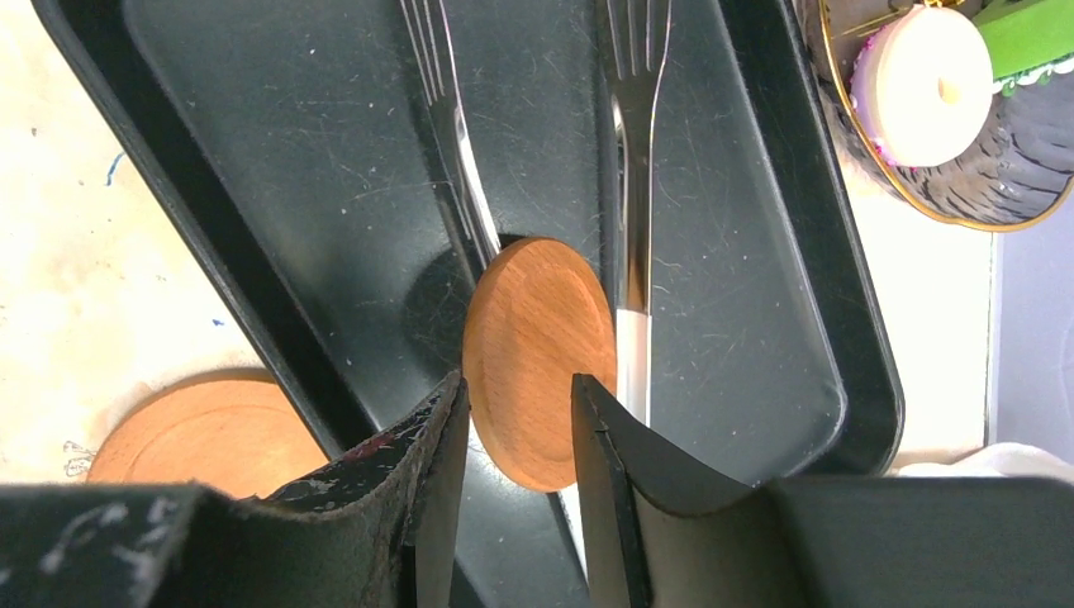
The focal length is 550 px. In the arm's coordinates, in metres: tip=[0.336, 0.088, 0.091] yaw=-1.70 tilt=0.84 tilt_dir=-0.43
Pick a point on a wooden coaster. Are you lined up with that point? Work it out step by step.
Wooden coaster: at (538, 336)
Going straight down, the gripper lands at: (501, 368)
Offset right in the picture: about 0.016 m
Offset up in the picture: about 0.008 m
Picture right, in the arm's axes = (cos(yaw), sin(yaw)) = (cos(-1.70), sin(-1.70)) = (-0.129, -0.992)
Picture up, in the arm's axes = (-sin(yaw), cos(yaw)) = (0.992, -0.129)
Move = offset right * picture right + offset up * picture up = 0.016 * (-0.129, -0.992) + 0.008 * (0.992, -0.129) = (0.006, -0.017) m
Goal = tip + move = (0.336, 0.088) + (0.006, -0.017) = (0.342, 0.071) m
Distance to move = sqrt(0.006^2 + (-0.017)^2) = 0.018 m
Lined up (within 0.02 m)? 0.018 < 0.02, so yes
